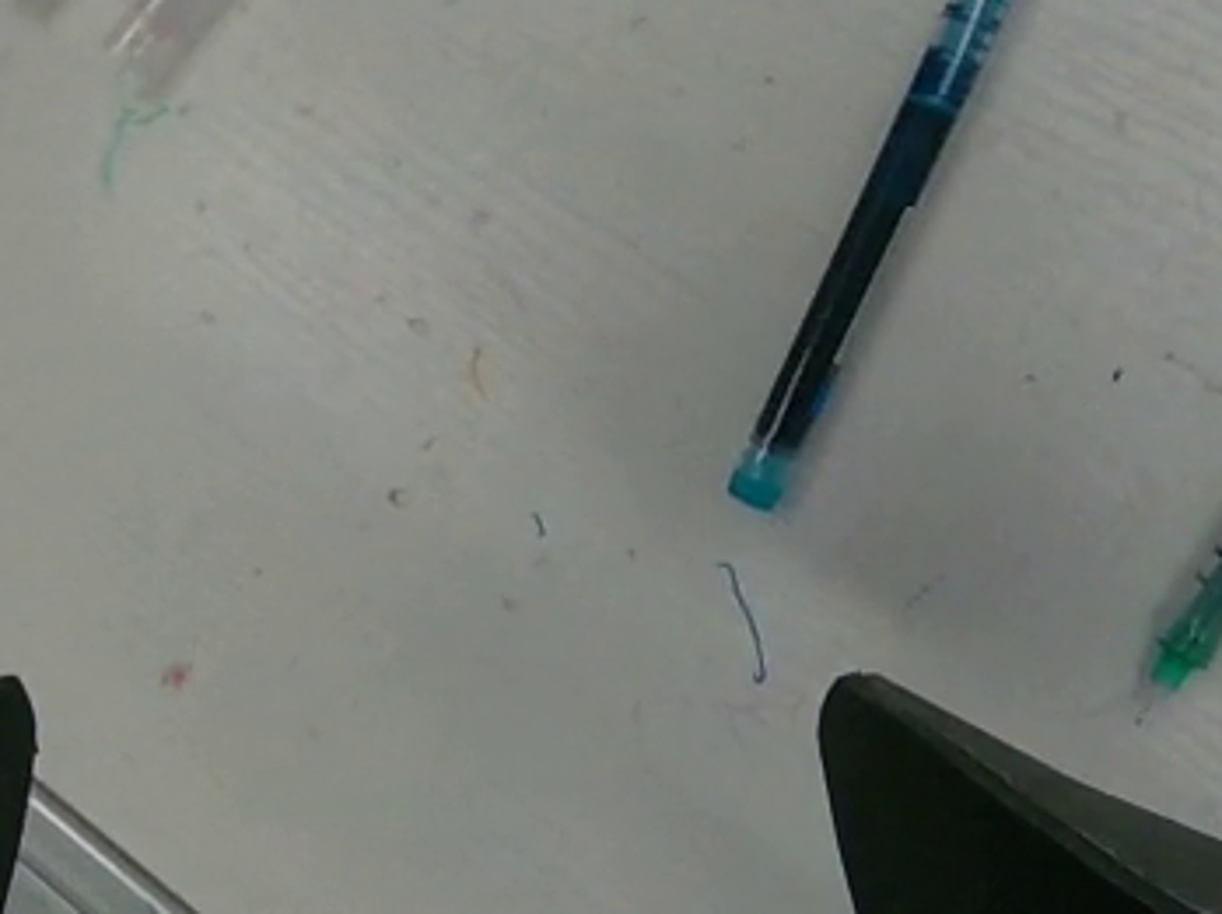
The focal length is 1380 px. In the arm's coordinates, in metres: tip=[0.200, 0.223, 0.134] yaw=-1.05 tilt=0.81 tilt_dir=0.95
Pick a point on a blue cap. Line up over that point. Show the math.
Blue cap: at (765, 474)
Where the gripper would land: (689, 453)
Offset right in the image ≈ 0.015 m
Offset up in the image ≈ -0.002 m
Image right, in the arm's axes = (cos(yaw), sin(yaw)) = (cos(-1.05), sin(-1.05)) = (0.498, -0.867)
Image up, in the arm's axes = (-sin(yaw), cos(yaw)) = (0.867, 0.498)
Move = offset right × image right + offset up × image up = 0.015 × (0.498, -0.867) + (-0.002) × (0.867, 0.498) = (0.006, -0.014) m
Goal = tip + move = (0.200, 0.223) + (0.006, -0.014) = (0.206, 0.209) m
Length of the move = √(0.006² + (-0.014)²) = 0.015 m
Lined up before moving (within 0.02 m)? 0.015 < 0.02, so yes
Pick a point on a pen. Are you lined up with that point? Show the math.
Pen: at (943, 82)
Where the gripper would land: (689, 453)
Offset right in the image ≈ 0.043 m
Offset up in the image ≈ 0.067 m
Image right, in the arm's axes = (cos(yaw), sin(yaw)) = (cos(-1.05), sin(-1.05)) = (0.498, -0.867)
Image up, in the arm's axes = (-sin(yaw), cos(yaw)) = (0.867, 0.498)
Move = offset right × image right + offset up × image up = 0.043 × (0.498, -0.867) + 0.067 × (0.867, 0.498) = (0.080, -0.004) m
Goal = tip + move = (0.200, 0.223) + (0.080, -0.004) = (0.280, 0.219) m
Length of the move = √(0.080² + (-0.004)²) = 0.080 m
Lined up (within 0.02 m)? 0.080 ≥ 0.02, so no
